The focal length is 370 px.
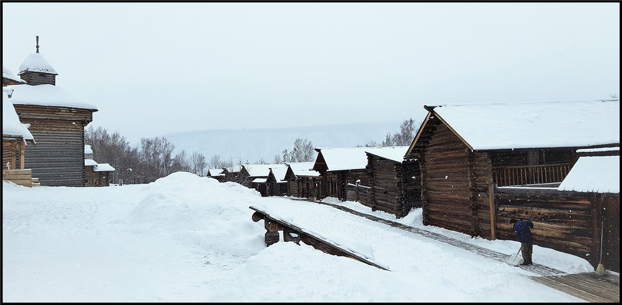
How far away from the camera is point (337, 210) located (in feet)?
85.1

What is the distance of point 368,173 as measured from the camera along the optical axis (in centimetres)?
2686

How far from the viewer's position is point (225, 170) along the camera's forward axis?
210 ft

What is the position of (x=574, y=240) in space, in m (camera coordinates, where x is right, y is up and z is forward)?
(7.41, -2.47, 10.49)

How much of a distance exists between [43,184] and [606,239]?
27207mm

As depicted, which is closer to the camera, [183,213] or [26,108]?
[183,213]

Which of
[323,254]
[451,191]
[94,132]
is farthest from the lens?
[94,132]

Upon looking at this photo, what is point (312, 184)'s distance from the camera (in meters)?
41.6

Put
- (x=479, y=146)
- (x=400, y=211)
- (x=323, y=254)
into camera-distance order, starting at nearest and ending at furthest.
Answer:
(x=323, y=254) → (x=479, y=146) → (x=400, y=211)

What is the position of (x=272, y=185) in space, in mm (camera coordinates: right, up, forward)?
(-5383, -4723, 52656)

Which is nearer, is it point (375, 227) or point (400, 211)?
point (375, 227)

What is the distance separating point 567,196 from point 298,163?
40900mm

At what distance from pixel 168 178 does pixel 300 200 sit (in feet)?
75.4

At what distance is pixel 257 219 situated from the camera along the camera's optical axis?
35.7ft

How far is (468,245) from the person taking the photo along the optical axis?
13.3 m

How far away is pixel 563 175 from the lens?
14.0m

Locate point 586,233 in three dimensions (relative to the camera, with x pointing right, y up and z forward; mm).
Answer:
(7473, -2186, 10109)

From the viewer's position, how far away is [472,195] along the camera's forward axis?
14.6m

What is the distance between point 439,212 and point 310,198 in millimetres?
24507

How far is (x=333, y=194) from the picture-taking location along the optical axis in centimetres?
3700

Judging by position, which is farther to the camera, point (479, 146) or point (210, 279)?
point (479, 146)

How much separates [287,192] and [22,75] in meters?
32.3

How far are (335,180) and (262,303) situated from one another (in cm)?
3245
